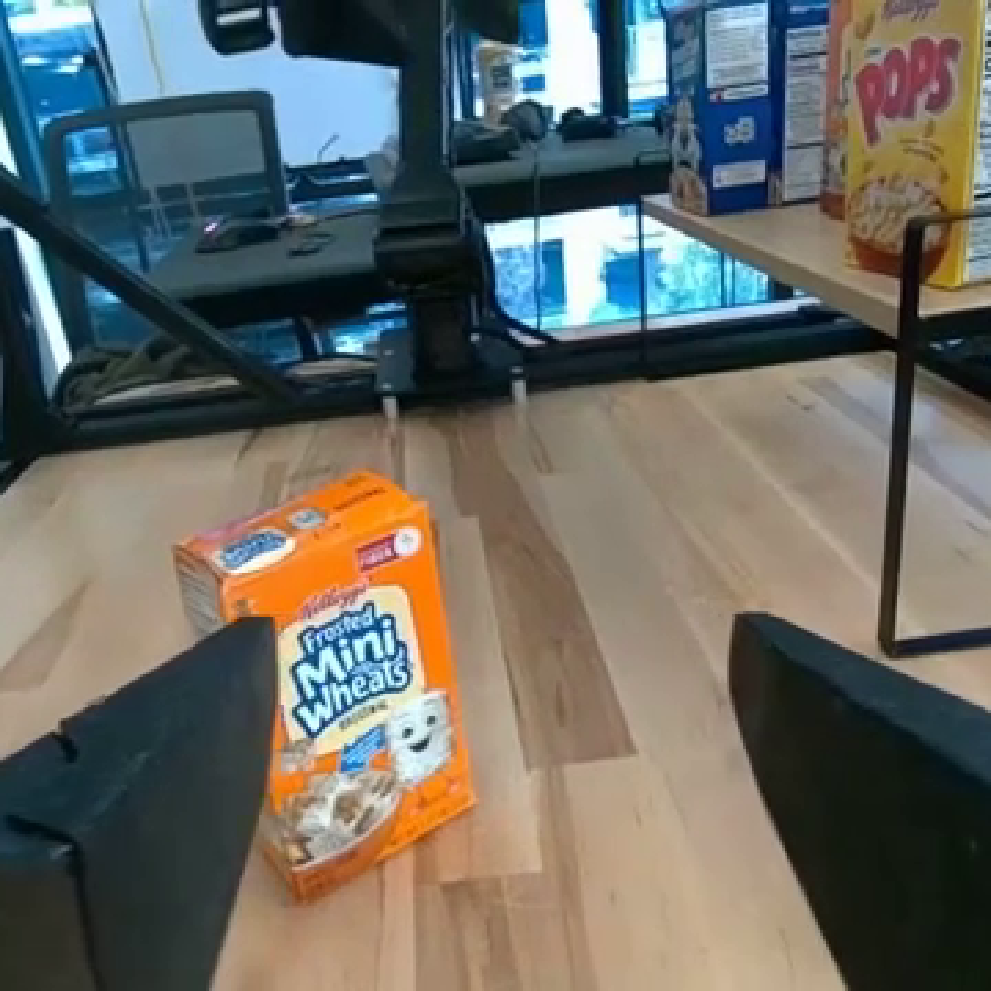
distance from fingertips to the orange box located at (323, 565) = 167 mm
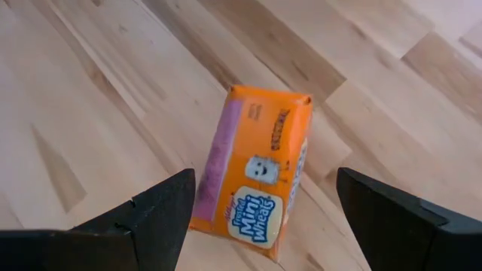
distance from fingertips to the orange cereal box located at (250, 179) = 10 mm
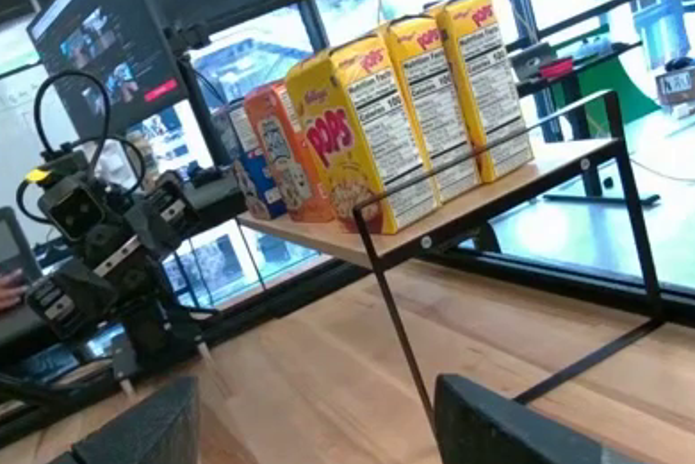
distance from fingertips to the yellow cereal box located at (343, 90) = 291 mm
